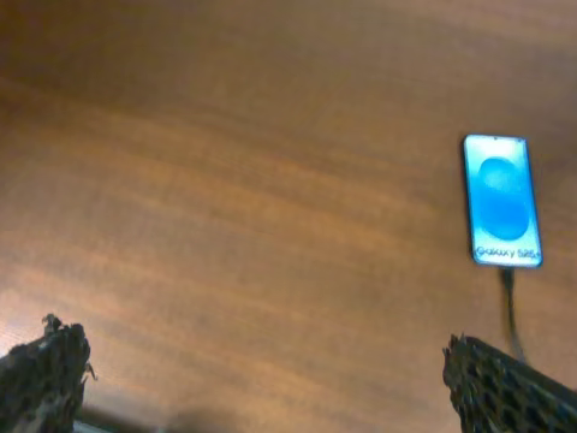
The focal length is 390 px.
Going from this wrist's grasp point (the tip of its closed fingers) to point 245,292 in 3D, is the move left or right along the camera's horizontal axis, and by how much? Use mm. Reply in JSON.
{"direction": "left", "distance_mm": 41}

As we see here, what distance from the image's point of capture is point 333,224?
0.44 metres

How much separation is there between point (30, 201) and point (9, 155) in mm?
68

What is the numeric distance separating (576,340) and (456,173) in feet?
0.71

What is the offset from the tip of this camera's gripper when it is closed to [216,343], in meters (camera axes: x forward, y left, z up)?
(0.298, 0.069, -0.095)

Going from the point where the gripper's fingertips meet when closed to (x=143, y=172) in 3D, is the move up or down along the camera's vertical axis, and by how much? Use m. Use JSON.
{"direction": "up", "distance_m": 0.085}

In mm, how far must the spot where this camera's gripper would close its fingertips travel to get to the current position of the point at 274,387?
318

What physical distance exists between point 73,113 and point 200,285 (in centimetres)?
26.7

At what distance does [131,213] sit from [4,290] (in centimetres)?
15.1

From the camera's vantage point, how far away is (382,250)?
1.425ft

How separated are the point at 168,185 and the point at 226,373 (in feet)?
0.70

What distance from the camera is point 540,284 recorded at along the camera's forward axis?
0.43m

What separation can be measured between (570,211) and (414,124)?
0.677ft

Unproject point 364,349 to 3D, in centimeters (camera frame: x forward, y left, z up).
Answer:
(40.0, -7.8, -13.6)

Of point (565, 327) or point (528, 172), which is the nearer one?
point (565, 327)

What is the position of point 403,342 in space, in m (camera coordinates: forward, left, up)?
(0.405, -0.118, -0.129)

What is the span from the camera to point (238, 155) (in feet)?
1.51

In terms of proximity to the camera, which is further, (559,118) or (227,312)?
(559,118)

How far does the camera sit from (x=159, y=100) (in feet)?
1.57

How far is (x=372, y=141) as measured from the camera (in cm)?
47.8

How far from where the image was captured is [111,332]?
1.279ft

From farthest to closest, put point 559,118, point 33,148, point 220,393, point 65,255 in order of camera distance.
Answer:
1. point 559,118
2. point 33,148
3. point 65,255
4. point 220,393

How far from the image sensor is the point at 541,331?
41.6 cm

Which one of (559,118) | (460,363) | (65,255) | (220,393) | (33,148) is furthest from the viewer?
(559,118)

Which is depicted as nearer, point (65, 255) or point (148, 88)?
point (65, 255)

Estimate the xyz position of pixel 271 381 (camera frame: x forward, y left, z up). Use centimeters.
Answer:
(38.5, 1.8, -16.4)

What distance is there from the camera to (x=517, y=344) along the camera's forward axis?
41.0cm
